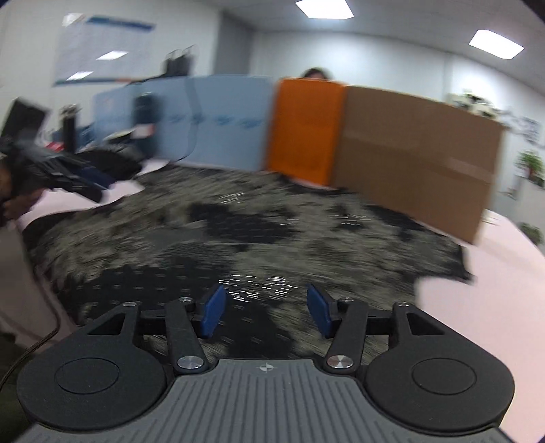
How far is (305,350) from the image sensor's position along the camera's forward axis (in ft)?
0.56

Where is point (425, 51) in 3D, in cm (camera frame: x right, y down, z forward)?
(248.9, -278.7, 266.6)

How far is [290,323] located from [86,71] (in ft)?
9.40

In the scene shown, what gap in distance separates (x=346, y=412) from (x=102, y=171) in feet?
2.16

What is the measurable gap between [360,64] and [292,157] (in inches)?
149.17

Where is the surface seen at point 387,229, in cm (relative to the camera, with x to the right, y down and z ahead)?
(21.4, 0.0, 41.6)

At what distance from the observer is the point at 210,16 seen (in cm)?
269.3

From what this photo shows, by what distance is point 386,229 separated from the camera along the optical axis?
411 millimetres

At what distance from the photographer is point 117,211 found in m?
0.35

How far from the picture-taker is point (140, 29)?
1960 mm

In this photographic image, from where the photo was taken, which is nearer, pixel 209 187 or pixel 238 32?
pixel 209 187

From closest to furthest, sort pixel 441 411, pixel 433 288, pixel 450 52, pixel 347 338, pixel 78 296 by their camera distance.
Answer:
pixel 441 411 → pixel 347 338 → pixel 78 296 → pixel 433 288 → pixel 450 52

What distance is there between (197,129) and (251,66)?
162.40 inches

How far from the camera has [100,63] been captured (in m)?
1.77

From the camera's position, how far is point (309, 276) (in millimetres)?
267

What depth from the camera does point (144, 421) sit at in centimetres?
3.6

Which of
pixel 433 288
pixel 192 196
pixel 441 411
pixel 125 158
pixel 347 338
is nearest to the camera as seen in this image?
pixel 441 411

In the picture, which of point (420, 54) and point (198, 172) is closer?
point (198, 172)

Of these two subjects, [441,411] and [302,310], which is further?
[302,310]

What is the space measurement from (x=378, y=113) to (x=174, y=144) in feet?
2.03

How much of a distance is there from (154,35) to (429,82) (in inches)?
153.76

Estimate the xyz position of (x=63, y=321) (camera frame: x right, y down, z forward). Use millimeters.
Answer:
(-185, 84, 164)

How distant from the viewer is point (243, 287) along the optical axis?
0.24 m
